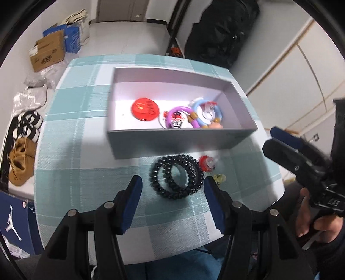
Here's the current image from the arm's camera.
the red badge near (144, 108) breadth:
1.6 inches
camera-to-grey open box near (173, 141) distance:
5.3 inches
